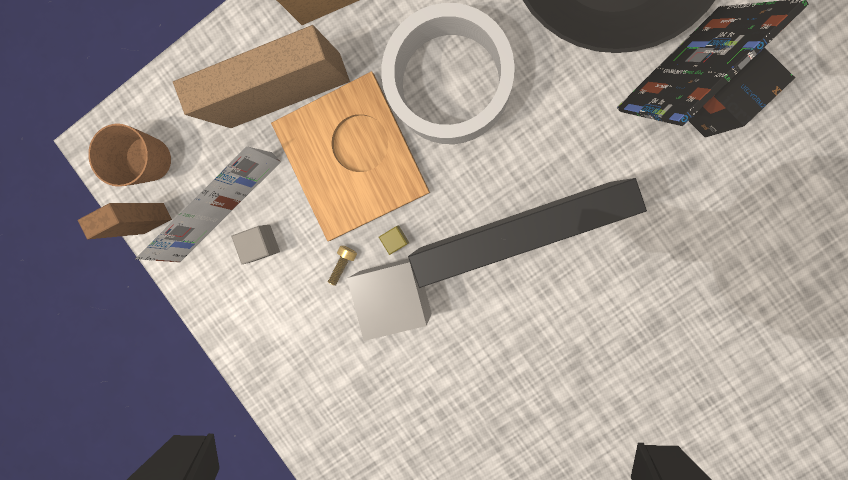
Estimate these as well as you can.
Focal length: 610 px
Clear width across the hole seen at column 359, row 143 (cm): 4.5 cm
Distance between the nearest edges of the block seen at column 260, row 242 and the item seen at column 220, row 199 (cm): 2.1 cm
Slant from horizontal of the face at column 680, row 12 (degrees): 34 deg
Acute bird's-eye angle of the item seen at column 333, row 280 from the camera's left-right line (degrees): 63 deg
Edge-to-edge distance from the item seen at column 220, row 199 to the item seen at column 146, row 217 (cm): 1.9 cm
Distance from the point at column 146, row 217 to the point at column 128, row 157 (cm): 6.7 cm
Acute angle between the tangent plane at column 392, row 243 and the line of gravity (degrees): 90 deg
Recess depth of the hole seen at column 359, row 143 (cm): 0.7 cm
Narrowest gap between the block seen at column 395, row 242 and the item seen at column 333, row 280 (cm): 2.3 cm
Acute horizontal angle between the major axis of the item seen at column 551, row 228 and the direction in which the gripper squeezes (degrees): 20 deg
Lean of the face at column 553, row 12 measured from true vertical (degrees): 56 deg
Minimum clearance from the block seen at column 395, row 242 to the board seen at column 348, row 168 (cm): 1.2 cm
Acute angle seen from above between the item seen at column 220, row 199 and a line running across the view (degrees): 43 deg
